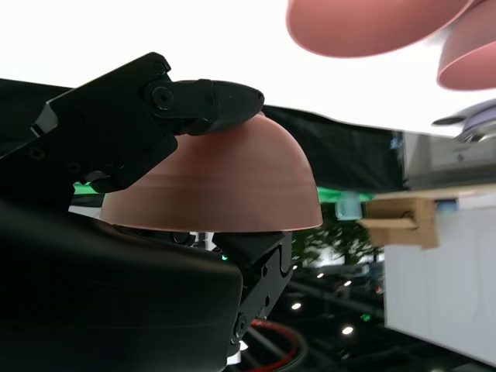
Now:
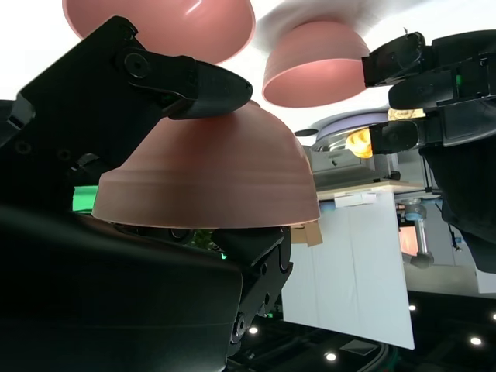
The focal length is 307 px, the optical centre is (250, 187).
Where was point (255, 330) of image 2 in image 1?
[349, 331]
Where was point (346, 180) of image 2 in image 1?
[477, 178]
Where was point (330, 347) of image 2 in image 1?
[436, 366]
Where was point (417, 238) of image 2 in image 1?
out of view
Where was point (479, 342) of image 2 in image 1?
out of view
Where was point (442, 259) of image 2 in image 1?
out of view
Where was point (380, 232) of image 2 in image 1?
out of view
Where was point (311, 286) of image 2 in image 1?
[422, 293]
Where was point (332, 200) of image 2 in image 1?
[453, 199]
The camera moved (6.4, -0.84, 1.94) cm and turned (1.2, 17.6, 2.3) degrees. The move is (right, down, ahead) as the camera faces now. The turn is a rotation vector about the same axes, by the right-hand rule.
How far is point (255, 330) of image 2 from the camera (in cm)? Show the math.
Same point in image 1: (349, 331)
Lens distortion: small
With the camera's turn undone = (349, 331) rotated by (-1.2, -17.6, -2.3) degrees = (257, 329)
Parallax in x = 257 − 255 = 2 px, too small to triangulate
Depth ≈ 473.4 cm
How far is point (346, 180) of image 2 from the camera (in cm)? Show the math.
Same point in image 1: (477, 178)
Lens distortion: small
With the camera's turn undone = (477, 178) rotated by (-1.2, -17.6, -2.3) degrees = (355, 179)
Parallax in x = 355 − 346 = 9 px, too small to triangulate
Depth ≈ 178.8 cm
